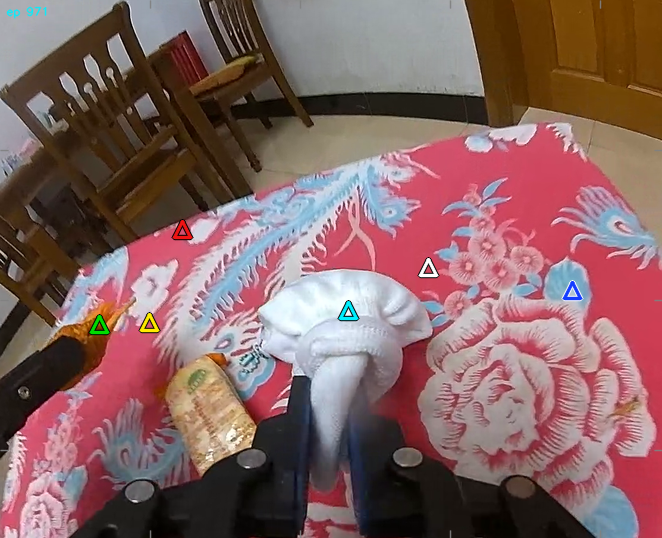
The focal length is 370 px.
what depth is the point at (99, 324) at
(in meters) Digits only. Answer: 0.148
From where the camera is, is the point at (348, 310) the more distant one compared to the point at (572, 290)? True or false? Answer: false
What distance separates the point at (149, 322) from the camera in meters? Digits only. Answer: 0.276
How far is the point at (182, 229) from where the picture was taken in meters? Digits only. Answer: 0.358
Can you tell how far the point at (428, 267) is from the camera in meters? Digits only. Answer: 0.213
